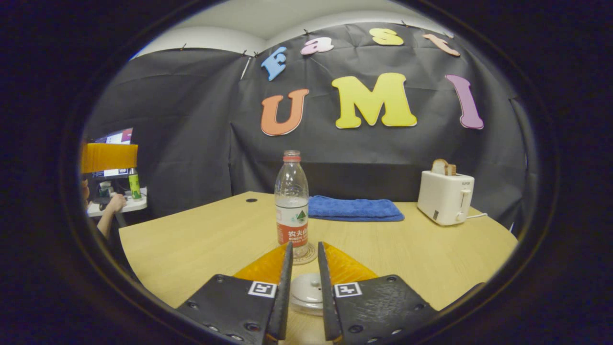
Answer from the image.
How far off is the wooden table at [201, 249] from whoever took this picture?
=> Roughly 0.302 metres
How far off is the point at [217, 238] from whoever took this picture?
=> Roughly 0.367 metres
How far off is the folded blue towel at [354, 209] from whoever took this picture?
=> Roughly 0.515 metres
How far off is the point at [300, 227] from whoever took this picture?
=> Roughly 0.273 metres
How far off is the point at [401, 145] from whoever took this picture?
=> Roughly 0.547 metres
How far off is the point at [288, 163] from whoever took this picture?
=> Roughly 0.264 metres
